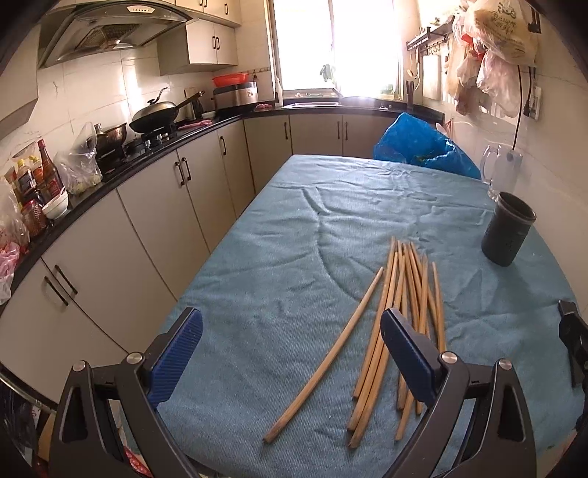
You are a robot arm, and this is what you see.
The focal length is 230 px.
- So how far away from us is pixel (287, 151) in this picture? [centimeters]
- Around 157.2 cm.
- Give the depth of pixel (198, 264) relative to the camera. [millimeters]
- Around 1237 mm.
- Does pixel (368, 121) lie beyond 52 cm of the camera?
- Yep.
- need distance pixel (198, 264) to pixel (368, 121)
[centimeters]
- Around 140.9 cm.
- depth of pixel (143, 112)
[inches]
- Around 34.5 in.
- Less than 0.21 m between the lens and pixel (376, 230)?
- Nope.
